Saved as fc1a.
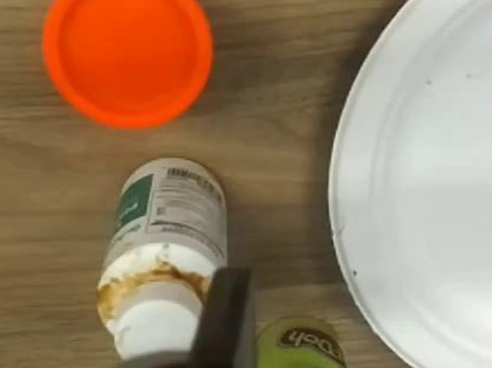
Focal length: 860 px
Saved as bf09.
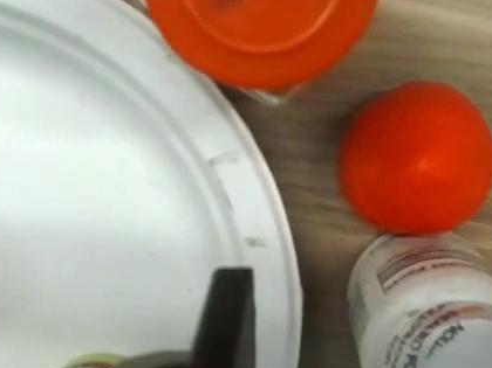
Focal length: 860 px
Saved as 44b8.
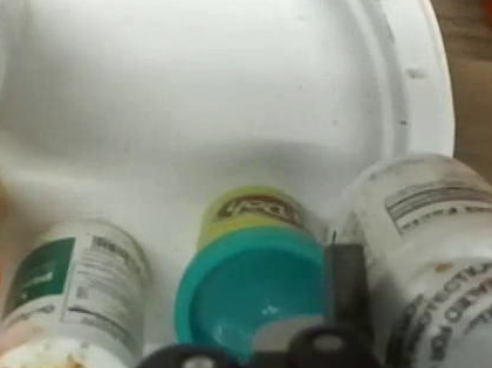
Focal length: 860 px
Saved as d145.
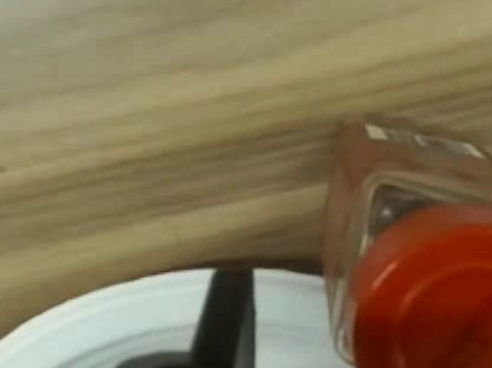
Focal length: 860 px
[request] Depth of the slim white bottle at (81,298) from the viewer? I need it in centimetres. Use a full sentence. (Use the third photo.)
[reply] The slim white bottle at (81,298) lies at roughly 24 cm from the camera.
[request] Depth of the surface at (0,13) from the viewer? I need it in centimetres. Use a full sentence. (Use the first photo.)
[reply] From where the picture was taken, the surface at (0,13) is about 32 cm away.
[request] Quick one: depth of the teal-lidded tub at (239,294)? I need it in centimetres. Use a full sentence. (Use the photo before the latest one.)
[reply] The scene depth at the teal-lidded tub at (239,294) is 25 cm.
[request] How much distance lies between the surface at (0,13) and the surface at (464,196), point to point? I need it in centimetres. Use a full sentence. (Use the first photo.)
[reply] The direct distance between the surface at (0,13) and the surface at (464,196) works out to 19 cm.
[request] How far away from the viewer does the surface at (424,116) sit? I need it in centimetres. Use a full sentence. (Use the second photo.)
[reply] Along the camera's viewing axis, the surface at (424,116) is 23 cm out.
